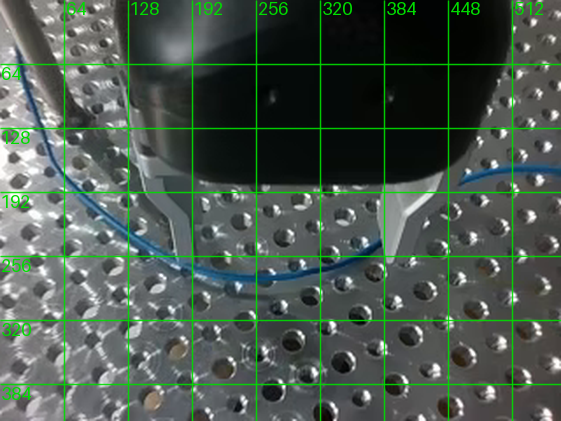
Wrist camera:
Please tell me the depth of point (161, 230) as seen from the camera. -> ~226mm.
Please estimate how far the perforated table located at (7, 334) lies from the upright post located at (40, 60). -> ~111mm.
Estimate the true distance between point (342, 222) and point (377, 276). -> ~28mm.
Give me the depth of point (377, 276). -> ~221mm.
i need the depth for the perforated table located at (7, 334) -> ~202mm.
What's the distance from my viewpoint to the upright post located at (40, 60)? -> ~217mm.
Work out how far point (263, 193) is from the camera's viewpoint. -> ~235mm.
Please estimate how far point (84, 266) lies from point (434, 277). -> ~143mm.
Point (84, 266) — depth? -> ~217mm.
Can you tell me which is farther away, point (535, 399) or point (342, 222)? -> Point (342, 222).
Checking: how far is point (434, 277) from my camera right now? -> ~217mm.
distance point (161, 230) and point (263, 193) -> ~47mm.
